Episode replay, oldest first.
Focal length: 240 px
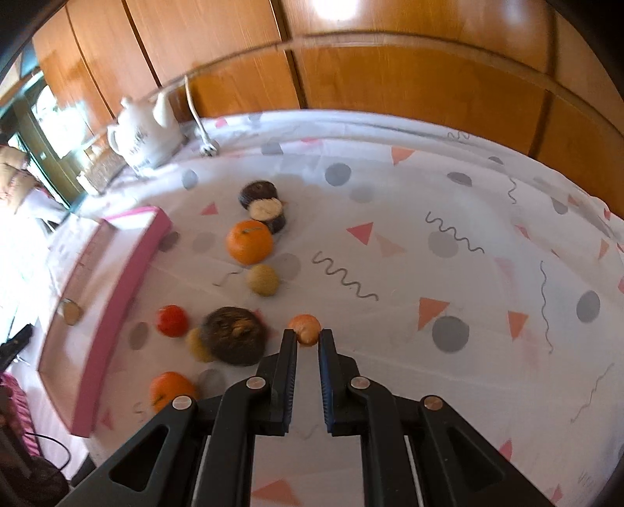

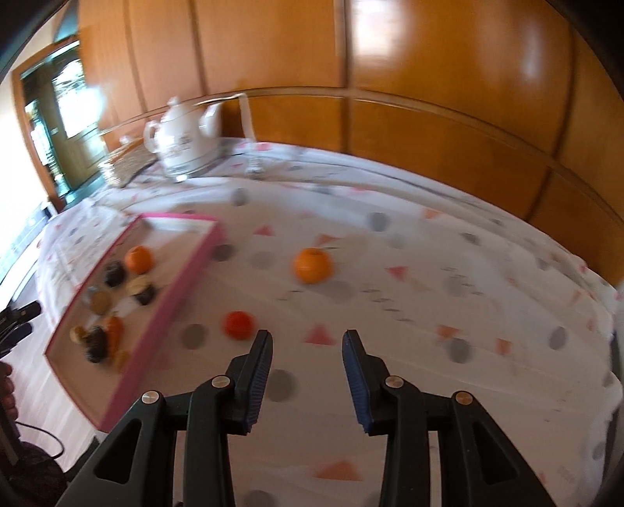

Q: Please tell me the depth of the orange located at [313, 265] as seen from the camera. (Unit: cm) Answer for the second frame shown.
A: 25.6 cm
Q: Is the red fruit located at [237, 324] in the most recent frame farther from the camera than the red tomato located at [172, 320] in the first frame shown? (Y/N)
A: Y
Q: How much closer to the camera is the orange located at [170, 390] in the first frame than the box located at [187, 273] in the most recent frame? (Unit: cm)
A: 12.1 cm
